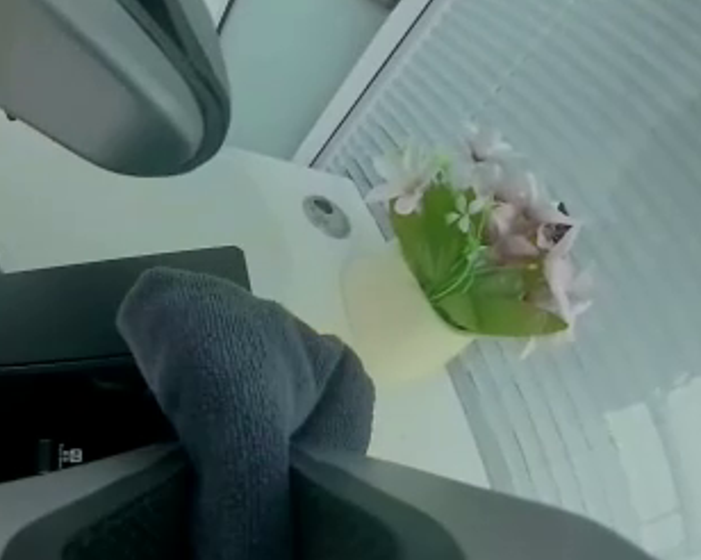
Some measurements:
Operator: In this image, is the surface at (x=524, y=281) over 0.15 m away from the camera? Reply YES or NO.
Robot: YES.
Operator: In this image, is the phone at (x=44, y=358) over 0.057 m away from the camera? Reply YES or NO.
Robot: YES.
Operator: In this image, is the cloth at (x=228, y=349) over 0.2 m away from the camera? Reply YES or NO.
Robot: NO.
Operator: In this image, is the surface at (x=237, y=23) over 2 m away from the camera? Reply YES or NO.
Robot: NO.
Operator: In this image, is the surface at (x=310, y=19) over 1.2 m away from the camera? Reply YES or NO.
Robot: NO.
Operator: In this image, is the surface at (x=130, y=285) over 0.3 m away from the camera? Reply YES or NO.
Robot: NO.
